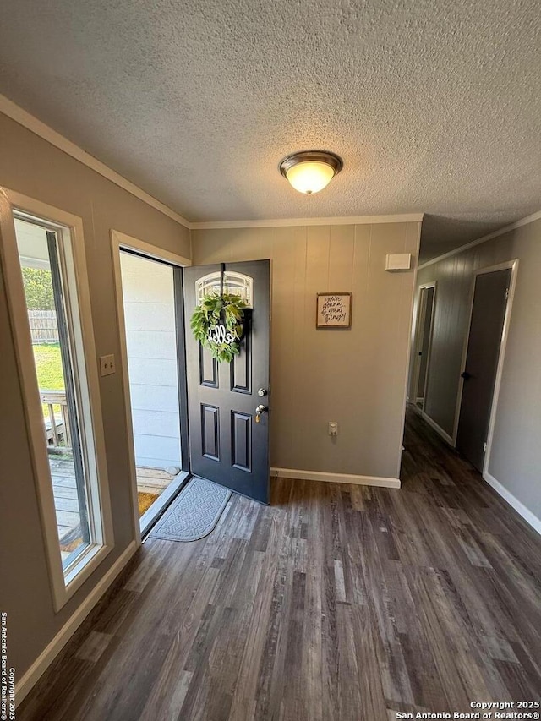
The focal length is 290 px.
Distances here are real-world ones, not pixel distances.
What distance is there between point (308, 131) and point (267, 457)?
6.83 ft

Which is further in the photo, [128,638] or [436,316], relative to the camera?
[436,316]

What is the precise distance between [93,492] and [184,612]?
810 millimetres

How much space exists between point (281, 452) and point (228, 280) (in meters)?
1.70

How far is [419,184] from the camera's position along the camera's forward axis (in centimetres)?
177

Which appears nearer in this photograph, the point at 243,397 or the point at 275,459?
the point at 243,397

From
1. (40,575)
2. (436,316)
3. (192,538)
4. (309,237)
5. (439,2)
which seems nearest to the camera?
(439,2)

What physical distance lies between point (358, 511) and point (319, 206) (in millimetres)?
2423

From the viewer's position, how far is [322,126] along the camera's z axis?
1.21 metres

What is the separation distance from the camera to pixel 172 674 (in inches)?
50.2

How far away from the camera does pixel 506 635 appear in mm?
1438

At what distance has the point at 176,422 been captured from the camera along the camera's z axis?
9.75ft

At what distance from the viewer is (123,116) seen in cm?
116

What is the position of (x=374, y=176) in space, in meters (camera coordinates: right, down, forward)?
(0.60, -1.07, 1.68)

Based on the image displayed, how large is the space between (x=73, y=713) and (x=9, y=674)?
0.30 metres

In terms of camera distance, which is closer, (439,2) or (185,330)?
(439,2)

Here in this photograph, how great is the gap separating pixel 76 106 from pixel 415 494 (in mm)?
3330

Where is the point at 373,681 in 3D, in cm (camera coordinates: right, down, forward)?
(45, 140, 126)

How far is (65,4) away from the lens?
73 centimetres

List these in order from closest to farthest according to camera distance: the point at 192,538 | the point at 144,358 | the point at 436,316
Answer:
the point at 192,538, the point at 144,358, the point at 436,316

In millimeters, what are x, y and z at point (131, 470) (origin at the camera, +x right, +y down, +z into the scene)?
(-910, 719, 1893)

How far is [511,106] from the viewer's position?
3.51 feet

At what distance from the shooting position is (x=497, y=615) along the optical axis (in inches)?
60.4
